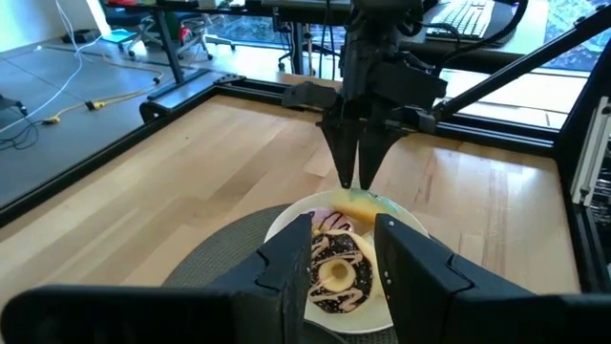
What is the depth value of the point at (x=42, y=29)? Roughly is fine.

434 cm.

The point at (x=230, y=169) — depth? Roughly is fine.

54 cm.

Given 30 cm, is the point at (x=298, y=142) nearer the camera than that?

No.

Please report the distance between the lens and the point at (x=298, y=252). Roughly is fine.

8 cm.

